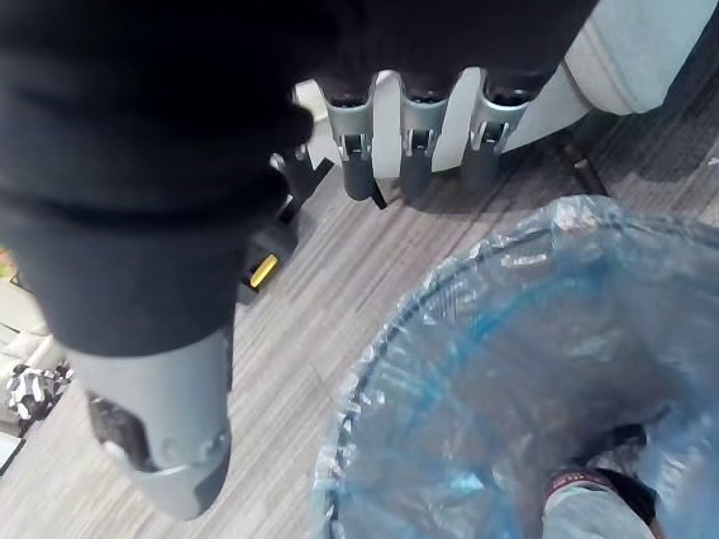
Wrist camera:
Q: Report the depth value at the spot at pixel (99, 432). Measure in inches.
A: 3.0 in
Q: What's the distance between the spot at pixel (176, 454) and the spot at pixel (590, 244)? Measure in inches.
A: 8.6 in
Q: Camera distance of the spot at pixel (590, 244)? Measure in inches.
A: 8.3 in
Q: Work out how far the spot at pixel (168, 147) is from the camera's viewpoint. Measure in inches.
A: 1.9 in
